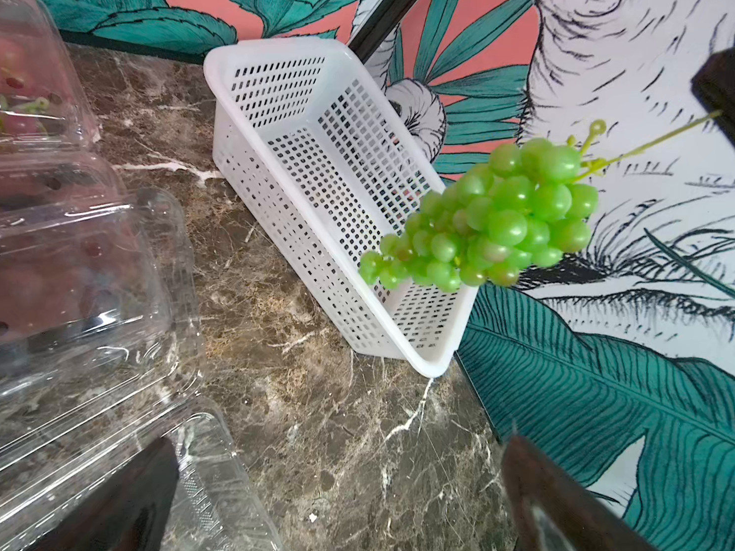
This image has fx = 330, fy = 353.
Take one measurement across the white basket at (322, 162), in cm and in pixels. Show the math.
Actual span ≈ 35.0 cm
Opposite edges: (239, 43), (455, 349)
Span in pixels = √((455 − 239)² + (349 − 43)²) = 375 px
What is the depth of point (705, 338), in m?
0.39
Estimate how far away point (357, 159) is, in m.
0.50
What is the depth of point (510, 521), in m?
0.46
